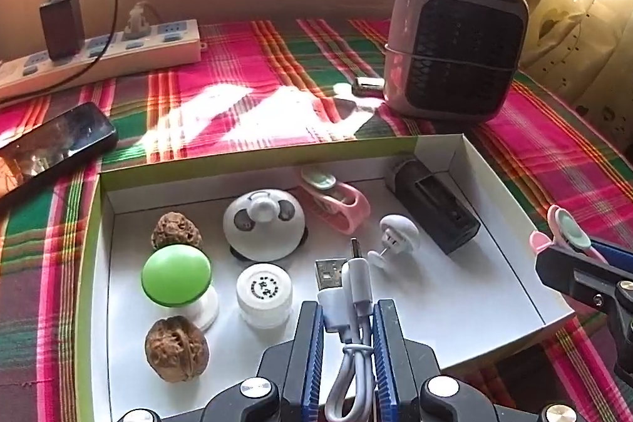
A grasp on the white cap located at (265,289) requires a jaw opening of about 2.6 centimetres.
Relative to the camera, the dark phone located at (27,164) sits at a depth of 21.5 centimetres.
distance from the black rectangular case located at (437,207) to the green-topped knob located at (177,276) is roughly 15.0 centimetres
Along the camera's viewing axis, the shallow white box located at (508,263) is 23.1 centimetres out.
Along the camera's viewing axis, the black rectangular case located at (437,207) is 22.7 centimetres out.
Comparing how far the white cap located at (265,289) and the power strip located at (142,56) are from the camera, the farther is the power strip.
